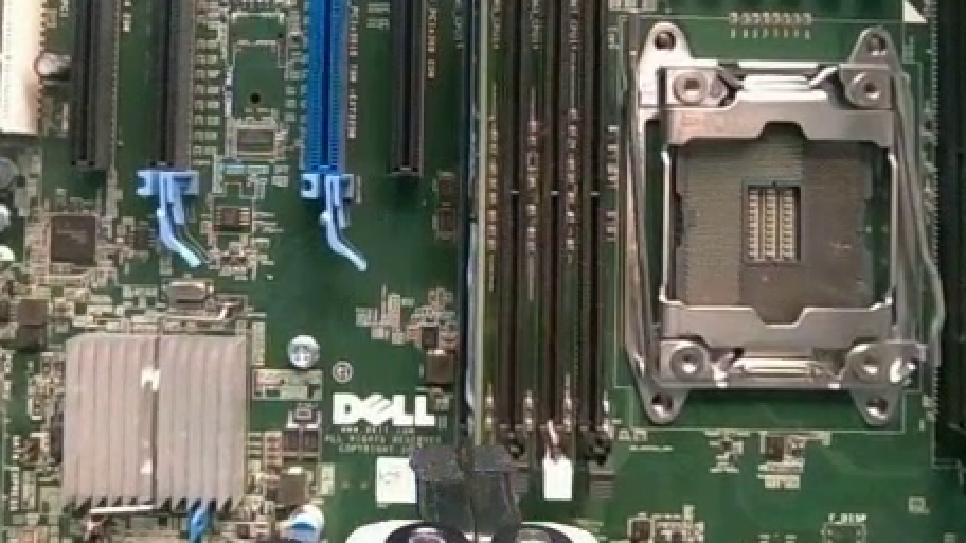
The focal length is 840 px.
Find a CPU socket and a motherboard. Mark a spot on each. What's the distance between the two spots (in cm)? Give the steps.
CPU socket: pixel (761, 219), depth: about 21.7 cm
Motherboard: pixel (503, 56), depth: about 22.0 cm
Difference across the image: about 8.0 cm
Depth difference = 22.0 - 21.7 = 0.3 cm
Straight-line distance = sqrt(difference across the image^2 + depth difference^2) = sqrt(8.0^2 + 0.3^2) = 8.0 cm
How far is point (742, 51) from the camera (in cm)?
22.1
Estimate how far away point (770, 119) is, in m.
0.212
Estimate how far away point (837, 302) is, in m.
0.215
